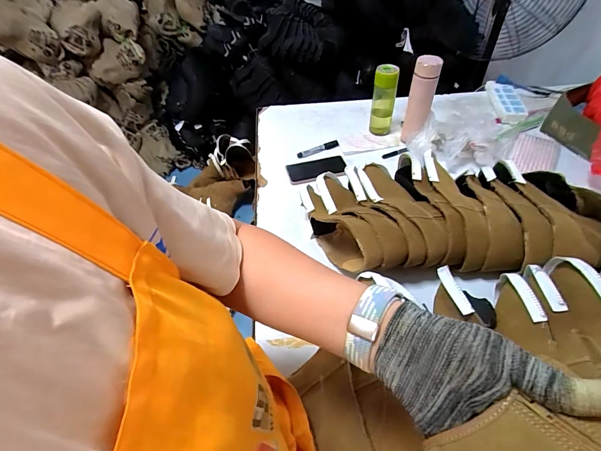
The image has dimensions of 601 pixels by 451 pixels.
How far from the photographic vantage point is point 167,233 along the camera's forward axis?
9.40 inches

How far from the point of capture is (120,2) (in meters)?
1.918

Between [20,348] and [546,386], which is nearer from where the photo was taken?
[20,348]

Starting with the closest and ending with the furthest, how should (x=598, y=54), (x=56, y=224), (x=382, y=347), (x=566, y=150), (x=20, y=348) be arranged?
(x=20, y=348), (x=56, y=224), (x=382, y=347), (x=566, y=150), (x=598, y=54)

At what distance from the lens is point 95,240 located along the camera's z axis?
0.179m

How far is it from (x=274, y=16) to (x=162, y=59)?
29.73 inches

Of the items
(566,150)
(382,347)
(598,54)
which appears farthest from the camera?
(598,54)

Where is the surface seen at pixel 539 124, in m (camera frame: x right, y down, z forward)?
(0.754, -0.317, 1.053)

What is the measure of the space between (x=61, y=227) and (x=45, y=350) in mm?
58

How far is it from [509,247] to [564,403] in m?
0.520

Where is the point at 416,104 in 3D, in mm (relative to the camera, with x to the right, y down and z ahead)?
(346, -360, 1004)

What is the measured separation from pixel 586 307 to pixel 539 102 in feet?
3.282

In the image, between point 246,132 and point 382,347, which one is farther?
point 246,132

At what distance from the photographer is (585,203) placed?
66.3 centimetres

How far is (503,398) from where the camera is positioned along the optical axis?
0.212 meters

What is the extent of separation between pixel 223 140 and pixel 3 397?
1974mm

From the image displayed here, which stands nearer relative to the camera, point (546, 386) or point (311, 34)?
point (546, 386)

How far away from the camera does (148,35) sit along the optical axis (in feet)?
7.007

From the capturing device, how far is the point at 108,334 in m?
0.166

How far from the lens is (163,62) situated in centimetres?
215.3

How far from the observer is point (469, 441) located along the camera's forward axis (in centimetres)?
21.2

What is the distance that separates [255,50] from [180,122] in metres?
0.618

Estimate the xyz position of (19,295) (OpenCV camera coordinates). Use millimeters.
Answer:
(-116, 29, 142)
